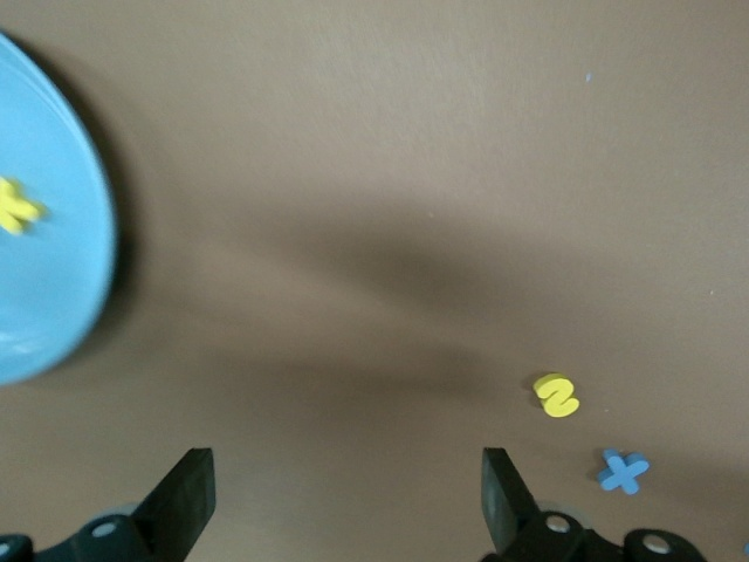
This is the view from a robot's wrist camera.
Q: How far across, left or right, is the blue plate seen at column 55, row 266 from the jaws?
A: 166 mm left
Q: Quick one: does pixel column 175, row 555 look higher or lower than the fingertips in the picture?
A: lower
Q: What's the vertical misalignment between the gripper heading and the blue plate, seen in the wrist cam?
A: 66 mm up
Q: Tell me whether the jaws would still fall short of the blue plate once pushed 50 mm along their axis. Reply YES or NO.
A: YES
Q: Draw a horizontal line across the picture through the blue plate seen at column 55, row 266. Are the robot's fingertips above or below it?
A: below
